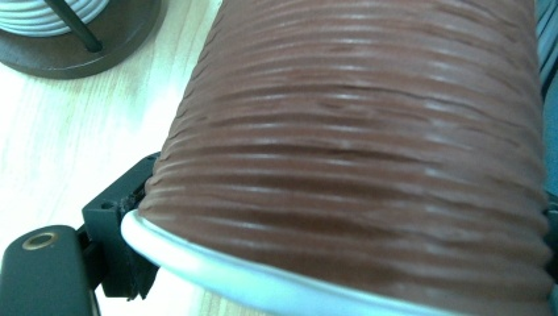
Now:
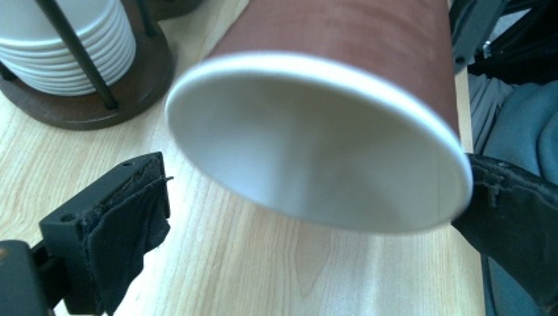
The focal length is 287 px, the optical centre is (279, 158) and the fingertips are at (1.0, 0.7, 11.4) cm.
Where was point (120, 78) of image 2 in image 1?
[99, 12]
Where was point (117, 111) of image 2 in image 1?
[102, 53]
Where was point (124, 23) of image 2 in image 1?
out of view
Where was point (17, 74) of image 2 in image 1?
out of view
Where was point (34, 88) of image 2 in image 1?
[1, 29]
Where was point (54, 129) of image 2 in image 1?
[33, 79]
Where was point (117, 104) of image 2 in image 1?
[101, 45]
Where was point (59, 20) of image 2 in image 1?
out of view
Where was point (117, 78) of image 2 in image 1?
[96, 12]
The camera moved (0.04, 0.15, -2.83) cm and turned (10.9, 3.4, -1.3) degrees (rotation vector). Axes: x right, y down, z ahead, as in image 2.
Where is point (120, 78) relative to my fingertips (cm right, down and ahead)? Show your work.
In image 1: (99, 12)
Lens distortion: small
With the camera's turn undone = (99, 12) rotated by (-10.9, -3.4, 1.3) degrees = (92, 67)
Disparity in x = 92 - 120 = -28 px
Pixels from centre = 92 - 279 = -187 px
Depth = (focal length × move right - pixels from centre × move ahead) / disparity = (287 × 0.04 - (-187) × (-2.83)) / (-28) = (11.48 - 529.21) / (-28) = -517.73 / (-28) = 18.5 cm
Right of the camera = (x - centre x) × depth / focal length = (120 - 279) × 18.5 / 287 = -10.2 cm
Down from the camera = (y - centre y) × depth / focal length = (78 - 158) × 18.5 / 287 = -5.2 cm
Offset = (right, down, depth) - fingertips = (-10.2, -5.2, 18.5) - (1.0, 0.7, 11.4) = (-11.2, -5.9, 7.1) cm
If I closed now, would that point be between the fingertips? no
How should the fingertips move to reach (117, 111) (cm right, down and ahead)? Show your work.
In image 1: (102, 53)
Lens distortion: small
With the camera's turn undone = (102, 53) rotated by (-10.9, -3.4, 1.3) degrees = (89, 105)
Disparity in x = 89 - 117 = -28 px
Pixels from centre = 89 - 279 = -190 px
Depth = (focal length × move right - pixels from centre × move ahead) / disparity = (287 × 0.04 - (-190) × (-2.83)) / (-28) = (11.48 - 537.7) / (-28) = -526.22 / (-28) = 18.8 cm
Right of the camera = (x - centre x) × depth / focal length = (117 - 279) × 18.8 / 287 = -10.6 cm
Down from the camera = (y - centre y) × depth / focal length = (111 - 158) × 18.8 / 287 = -3.1 cm
Offset = (right, down, depth) - fingertips = (-10.6, -3.1, 18.8) - (1.0, 0.7, 11.4) = (-11.6, -3.8, 7.4) cm
If I closed now, would that point be between the fingertips? no
